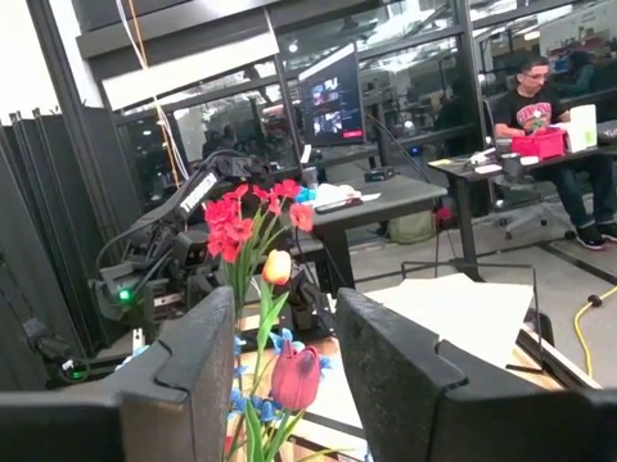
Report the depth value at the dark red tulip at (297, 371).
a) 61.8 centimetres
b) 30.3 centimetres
b)
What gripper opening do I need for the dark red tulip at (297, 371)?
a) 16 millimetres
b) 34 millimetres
b)
